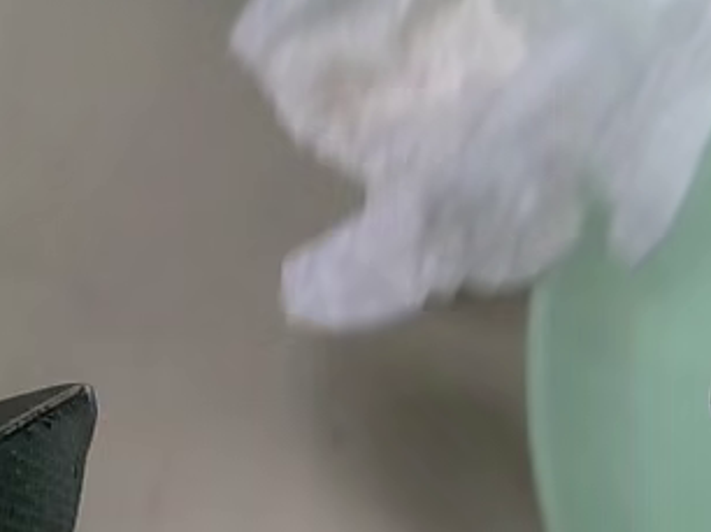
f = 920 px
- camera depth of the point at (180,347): 15.6 centimeters
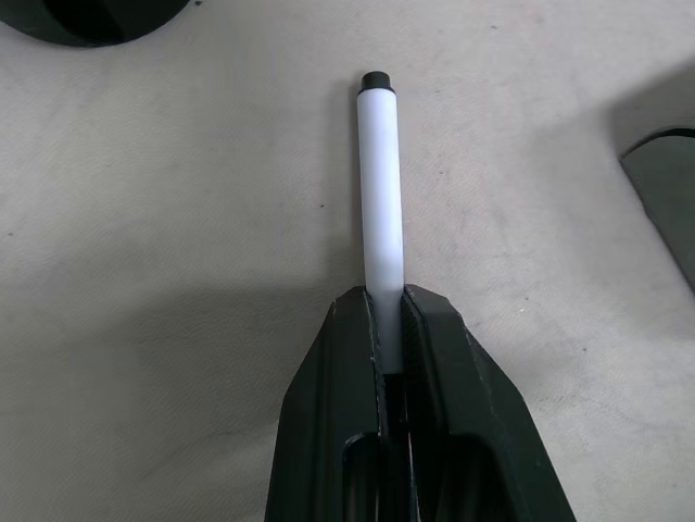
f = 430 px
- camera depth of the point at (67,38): 10.2 centimeters
